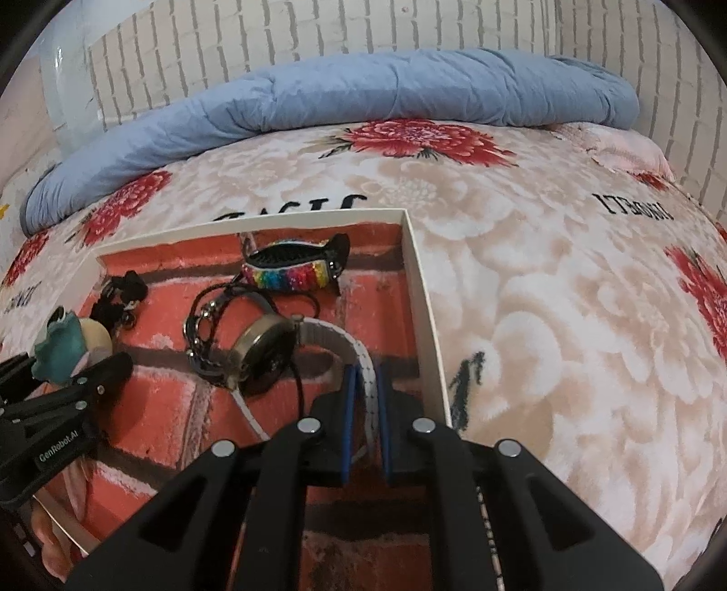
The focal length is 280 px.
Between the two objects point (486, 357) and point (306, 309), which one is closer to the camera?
point (486, 357)

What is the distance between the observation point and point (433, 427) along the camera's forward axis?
2.89 inches

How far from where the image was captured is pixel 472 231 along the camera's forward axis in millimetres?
207

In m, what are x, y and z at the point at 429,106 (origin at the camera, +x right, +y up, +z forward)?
(0.128, 0.378, 0.448)

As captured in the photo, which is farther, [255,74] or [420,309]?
[255,74]

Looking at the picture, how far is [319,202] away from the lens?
10.06 inches

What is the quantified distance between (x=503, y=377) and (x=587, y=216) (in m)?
0.241

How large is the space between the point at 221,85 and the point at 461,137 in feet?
1.717

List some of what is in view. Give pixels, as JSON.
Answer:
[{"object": "white brick-pattern wall", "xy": [318, 31]}]

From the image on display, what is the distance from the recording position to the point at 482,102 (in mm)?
435

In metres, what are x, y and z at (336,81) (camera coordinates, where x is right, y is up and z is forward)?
(-0.054, 0.422, 0.424)

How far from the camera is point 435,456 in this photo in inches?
2.41

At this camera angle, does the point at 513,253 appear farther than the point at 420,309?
Yes

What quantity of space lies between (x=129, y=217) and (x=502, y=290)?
49.6cm

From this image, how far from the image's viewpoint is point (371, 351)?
14.8 cm

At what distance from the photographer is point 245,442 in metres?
0.114

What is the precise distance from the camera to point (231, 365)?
0.102 meters

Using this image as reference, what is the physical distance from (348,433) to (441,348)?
9.0 centimetres
